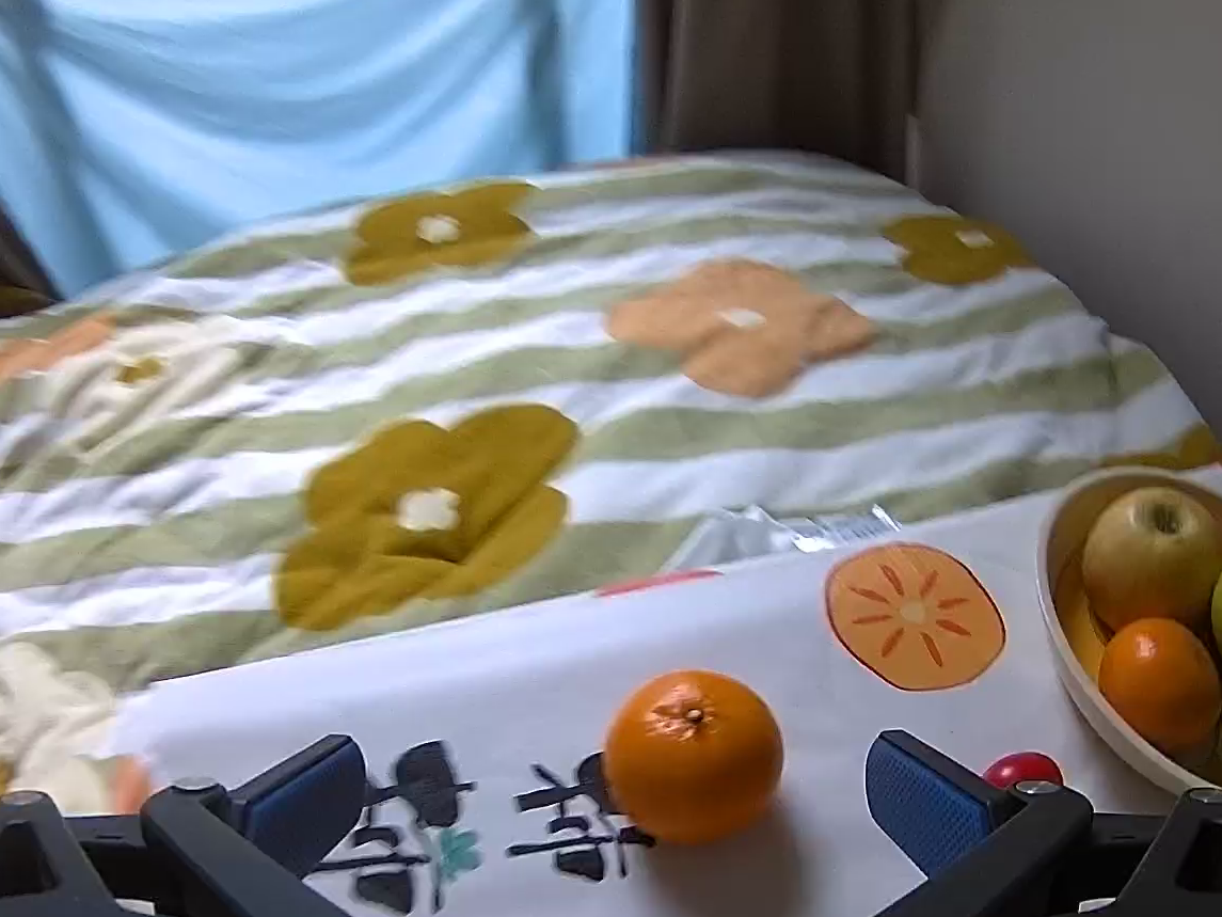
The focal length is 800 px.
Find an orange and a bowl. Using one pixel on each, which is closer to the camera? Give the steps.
Orange: at (691, 747), depth ≈ 24.8 cm
Bowl: at (1069, 511), depth ≈ 33.6 cm
Compare the depths: 24.8 < 33.6
Closer: orange
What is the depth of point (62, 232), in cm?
116.0
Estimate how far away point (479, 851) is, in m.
0.270
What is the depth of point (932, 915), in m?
0.069
